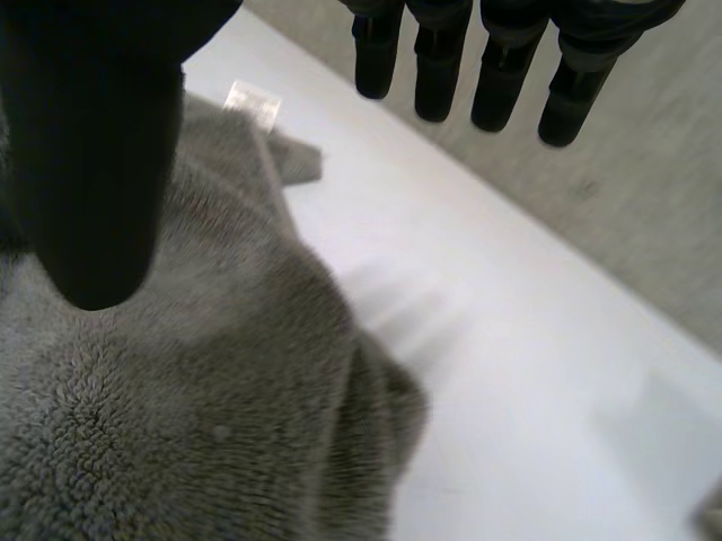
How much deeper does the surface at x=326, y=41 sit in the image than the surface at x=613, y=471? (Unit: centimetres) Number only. 45.7
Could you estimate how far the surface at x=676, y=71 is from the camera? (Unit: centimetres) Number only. 49.4
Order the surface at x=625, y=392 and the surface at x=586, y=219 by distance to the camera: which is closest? surface at x=625, y=392
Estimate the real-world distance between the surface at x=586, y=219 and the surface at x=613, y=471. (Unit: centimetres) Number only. 38.7
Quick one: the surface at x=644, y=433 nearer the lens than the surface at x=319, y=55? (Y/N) Y
